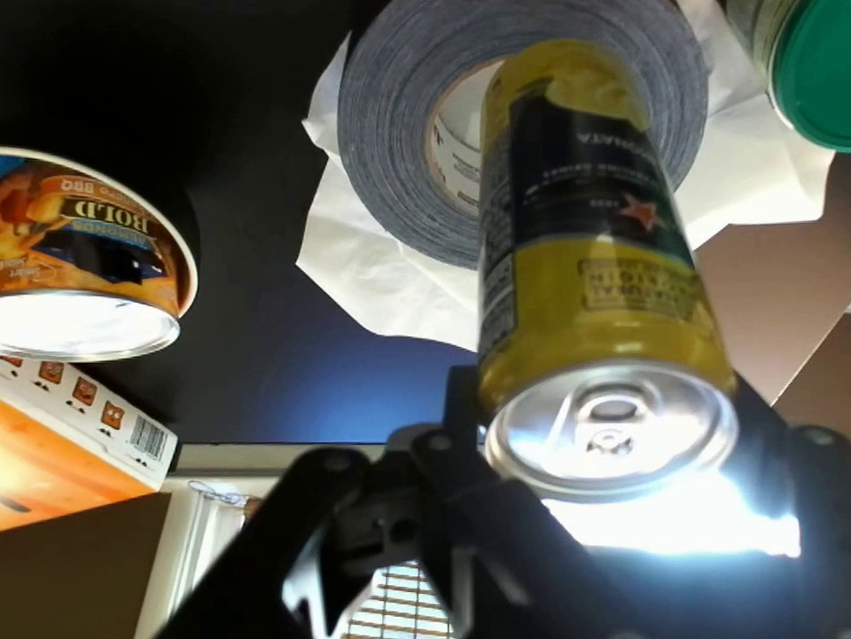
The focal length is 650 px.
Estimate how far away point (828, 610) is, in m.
0.073
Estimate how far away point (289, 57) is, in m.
0.290
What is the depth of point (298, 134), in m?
0.321
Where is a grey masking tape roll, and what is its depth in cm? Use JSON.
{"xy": [432, 38], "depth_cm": 24.1}
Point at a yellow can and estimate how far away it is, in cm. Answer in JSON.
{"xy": [601, 351], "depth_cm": 12.9}
